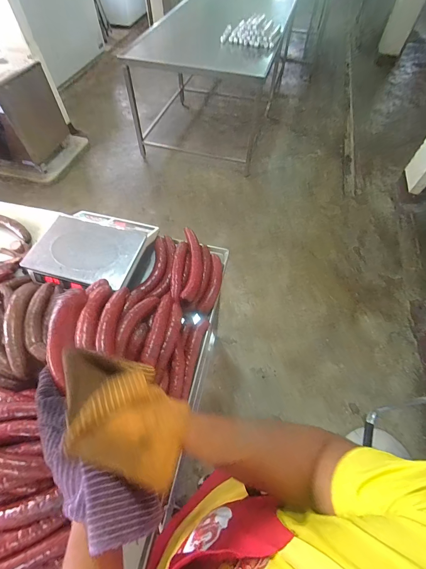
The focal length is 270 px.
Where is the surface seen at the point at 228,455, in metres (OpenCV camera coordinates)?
(0.022, 0.243, 0.380)

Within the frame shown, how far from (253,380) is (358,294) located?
1018mm

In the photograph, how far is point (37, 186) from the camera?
2.307 metres

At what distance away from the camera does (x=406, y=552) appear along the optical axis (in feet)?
0.690

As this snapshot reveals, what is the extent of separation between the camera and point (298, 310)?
1.785 m

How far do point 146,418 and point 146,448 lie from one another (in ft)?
0.112

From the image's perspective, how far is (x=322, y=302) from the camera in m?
1.819

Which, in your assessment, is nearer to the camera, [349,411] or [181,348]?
[181,348]

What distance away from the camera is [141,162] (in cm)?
255.0

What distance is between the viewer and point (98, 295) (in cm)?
68.9

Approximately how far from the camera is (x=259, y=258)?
2.009m

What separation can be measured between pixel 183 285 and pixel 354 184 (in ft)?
7.485

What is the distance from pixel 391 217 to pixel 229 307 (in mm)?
1676

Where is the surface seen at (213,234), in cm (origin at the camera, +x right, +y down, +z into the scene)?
(0.2, -40.0, 212.0)

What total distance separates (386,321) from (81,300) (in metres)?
2.008

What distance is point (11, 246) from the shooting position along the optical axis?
0.941 metres

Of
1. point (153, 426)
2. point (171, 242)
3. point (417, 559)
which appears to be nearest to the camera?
point (417, 559)

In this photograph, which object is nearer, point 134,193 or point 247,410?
point 247,410

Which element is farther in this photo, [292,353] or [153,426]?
[292,353]

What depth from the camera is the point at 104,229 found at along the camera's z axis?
89.1 cm

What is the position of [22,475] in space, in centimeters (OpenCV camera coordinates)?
(-33.9, 34.0, 47.6)

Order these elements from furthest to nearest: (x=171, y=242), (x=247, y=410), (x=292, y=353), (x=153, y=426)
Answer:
(x=292, y=353) → (x=247, y=410) → (x=171, y=242) → (x=153, y=426)

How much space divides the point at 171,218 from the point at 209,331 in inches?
42.36
